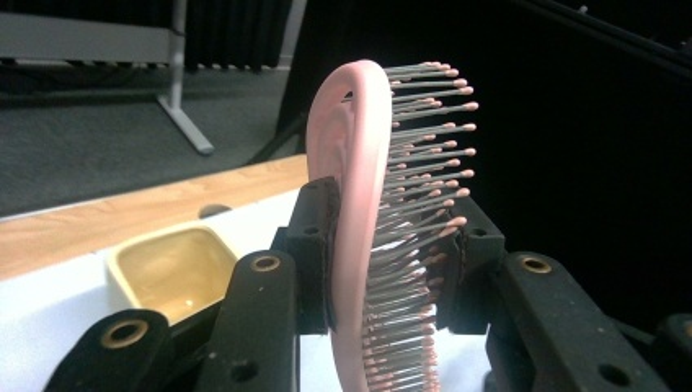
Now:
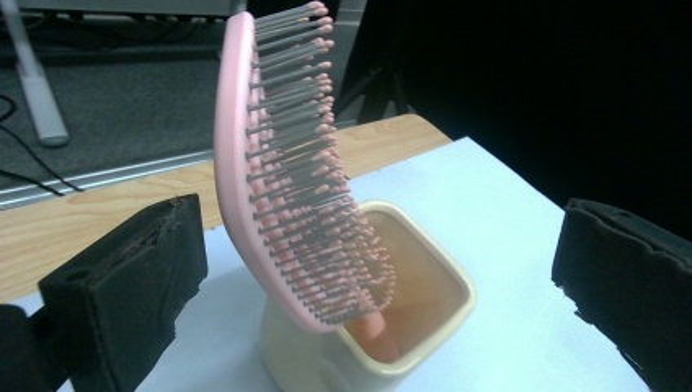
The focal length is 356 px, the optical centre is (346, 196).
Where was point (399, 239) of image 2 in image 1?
[215, 249]
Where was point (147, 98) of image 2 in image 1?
[81, 141]
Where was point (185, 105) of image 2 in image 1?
[120, 146]
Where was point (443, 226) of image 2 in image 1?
hidden
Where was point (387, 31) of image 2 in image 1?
[314, 79]
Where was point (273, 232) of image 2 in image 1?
moved
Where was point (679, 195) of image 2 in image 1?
[552, 215]
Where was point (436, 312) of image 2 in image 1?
hidden
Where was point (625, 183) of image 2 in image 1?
[514, 207]
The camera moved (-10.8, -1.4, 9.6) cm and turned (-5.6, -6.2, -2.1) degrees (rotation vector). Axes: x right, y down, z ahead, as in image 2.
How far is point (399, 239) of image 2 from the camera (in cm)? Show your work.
Same point in image 1: (215, 249)
Lens distortion: small
Corrected for the turn = (215, 249) rotated by (5.6, 6.2, 2.1) degrees = (257, 209)
Parallax in x = 257 - 399 = -142 px
Pixels from centre = 257 - 346 = -89 px
Depth = (focal length · move right - pixels from centre · move ahead) / parallax = (356 · (-10.8) - (-89) · 9.6) / (-142) = (-3844.8 - (-854.4)) / (-142) = -2990.4 / (-142) = 21.1 cm
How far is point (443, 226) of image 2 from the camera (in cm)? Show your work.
Same point in image 1: hidden, so can't triangulate
Depth by eye ≈ 37.6 cm
